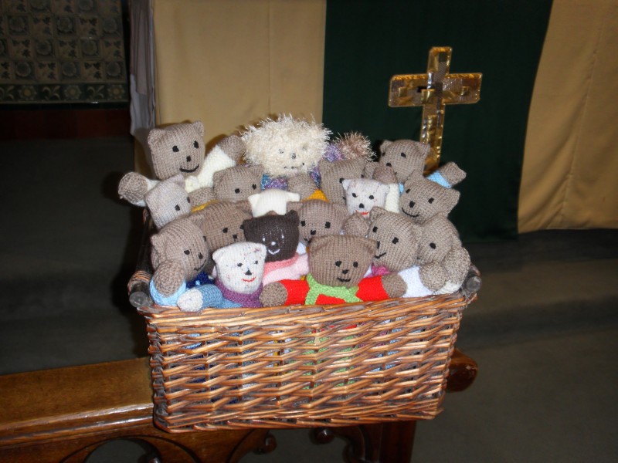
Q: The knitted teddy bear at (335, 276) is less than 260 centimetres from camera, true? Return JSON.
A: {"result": true}
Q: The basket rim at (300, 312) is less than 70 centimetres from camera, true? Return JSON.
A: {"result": false}
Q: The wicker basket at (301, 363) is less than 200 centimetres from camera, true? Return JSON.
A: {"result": true}
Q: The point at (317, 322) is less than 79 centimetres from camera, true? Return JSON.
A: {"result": false}
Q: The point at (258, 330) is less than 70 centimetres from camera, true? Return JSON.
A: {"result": false}
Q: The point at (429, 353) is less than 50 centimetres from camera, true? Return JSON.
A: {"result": false}
